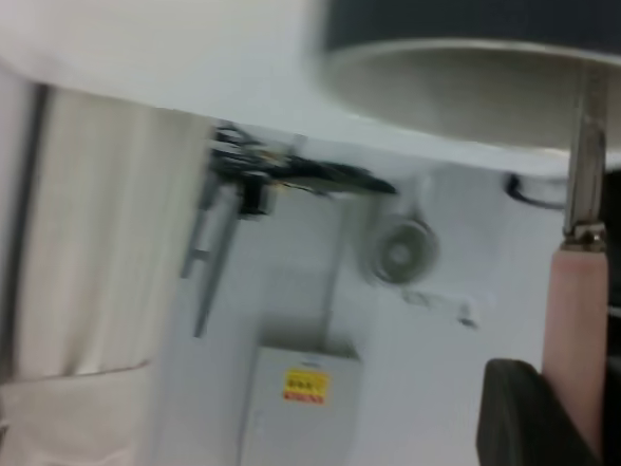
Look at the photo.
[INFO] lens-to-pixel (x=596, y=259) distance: 13 cm.
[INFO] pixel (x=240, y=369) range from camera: 307 cm.
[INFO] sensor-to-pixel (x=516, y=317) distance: 293 cm.
